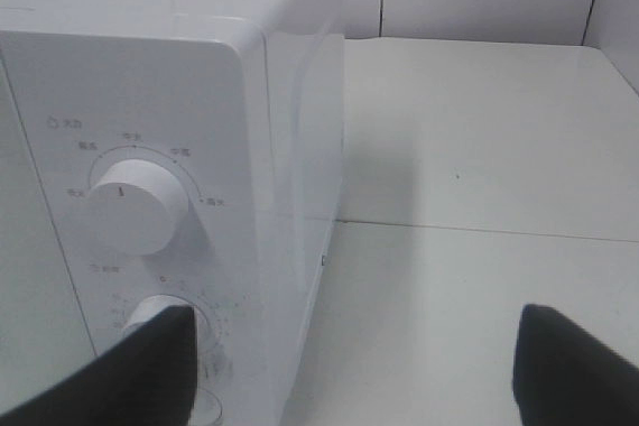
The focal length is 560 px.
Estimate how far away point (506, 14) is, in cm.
100.9
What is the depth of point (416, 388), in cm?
38.1
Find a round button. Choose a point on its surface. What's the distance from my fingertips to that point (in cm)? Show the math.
Where the fingertips would meet: at (359, 344), depth ≈ 12.0 cm
Round button: at (138, 203), depth ≈ 22.1 cm
Forward = object depth - fingertip depth = 22.1 - 12.0 = 10.1 cm
Right of the fingertips ≈ -8.7 cm
Down from the fingertips ≈ -3.0 cm
Straight-line distance = sqrt(forward^2 + right^2 + down^2) = sqrt(10.1^2 + (-8.7)^2 + (-3.0)^2) = 13.7 cm
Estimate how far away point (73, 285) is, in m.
0.272
